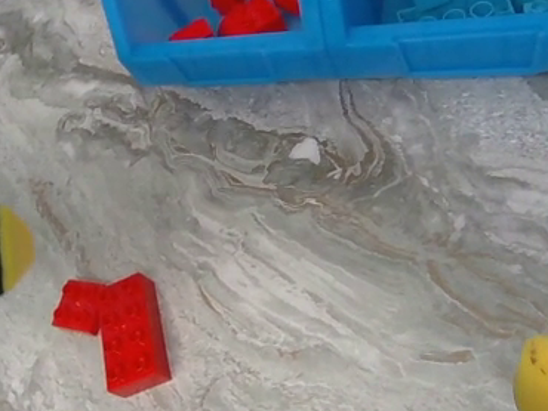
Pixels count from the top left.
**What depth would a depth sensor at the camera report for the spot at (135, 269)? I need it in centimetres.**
38 cm

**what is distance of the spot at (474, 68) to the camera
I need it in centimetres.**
33 cm

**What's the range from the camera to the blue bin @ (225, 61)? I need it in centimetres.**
37 cm

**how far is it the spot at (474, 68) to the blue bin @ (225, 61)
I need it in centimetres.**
15 cm

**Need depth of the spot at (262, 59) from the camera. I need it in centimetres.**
36 cm

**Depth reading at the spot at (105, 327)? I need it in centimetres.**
35 cm

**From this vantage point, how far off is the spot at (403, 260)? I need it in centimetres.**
32 cm

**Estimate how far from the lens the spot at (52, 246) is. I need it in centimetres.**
41 cm

